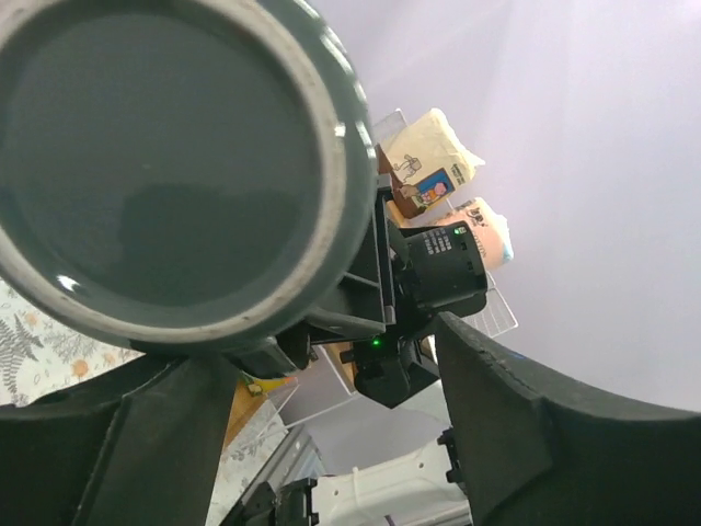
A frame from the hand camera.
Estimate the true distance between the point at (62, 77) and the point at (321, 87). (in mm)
46 mm
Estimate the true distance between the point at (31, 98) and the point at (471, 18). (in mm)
776 mm
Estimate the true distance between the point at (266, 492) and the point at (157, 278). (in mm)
720 mm
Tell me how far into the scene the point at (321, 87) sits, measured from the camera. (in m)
0.074 m
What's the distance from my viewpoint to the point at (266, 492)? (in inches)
27.6 in
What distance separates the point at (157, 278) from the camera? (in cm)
8.7 cm
